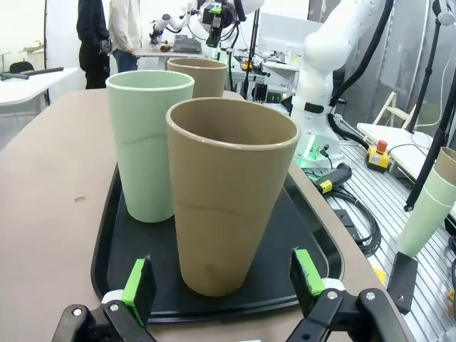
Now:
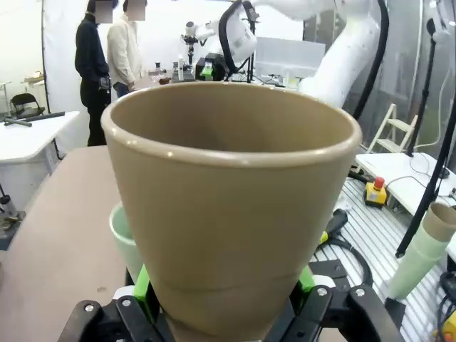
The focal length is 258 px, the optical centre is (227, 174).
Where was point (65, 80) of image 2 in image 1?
[64, 46]
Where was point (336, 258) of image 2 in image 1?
[341, 209]
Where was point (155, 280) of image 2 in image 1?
on the gripper
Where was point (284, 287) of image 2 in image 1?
on the gripper
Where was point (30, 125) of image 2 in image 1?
[27, 78]
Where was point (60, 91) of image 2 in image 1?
[59, 57]
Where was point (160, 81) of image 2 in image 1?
[161, 48]
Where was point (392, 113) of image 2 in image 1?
[392, 101]
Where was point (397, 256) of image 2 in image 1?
[405, 210]
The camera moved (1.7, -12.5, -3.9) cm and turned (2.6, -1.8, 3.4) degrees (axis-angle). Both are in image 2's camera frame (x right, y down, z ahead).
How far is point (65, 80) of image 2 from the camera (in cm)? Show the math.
Match in image 1: (64, 46)
Lens distortion: too large to triangulate
Estimated depth ≈ 198.3 cm
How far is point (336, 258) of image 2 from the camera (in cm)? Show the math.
Match in image 1: (341, 209)
Lens distortion: too large to triangulate
Estimated depth ≈ 61.6 cm
